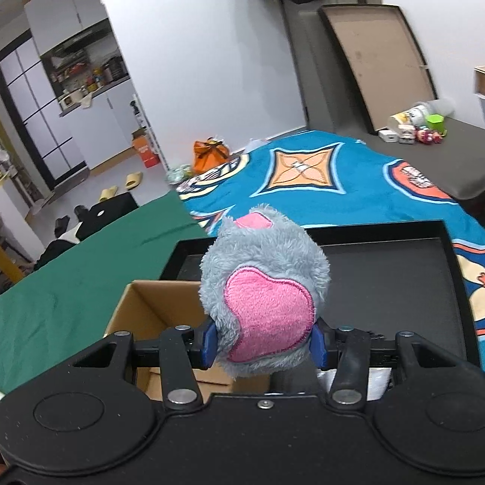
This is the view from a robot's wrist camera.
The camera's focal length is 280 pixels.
Which side of centre, left or right, is the only one the part of the box at [152, 306] is present in? Answer in JSON.
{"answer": "left"}
If the image centre were the origin and the x-axis pointed right, would the box at [152, 306]'s x value be negative or positive? Answer in JSON.
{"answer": "negative"}
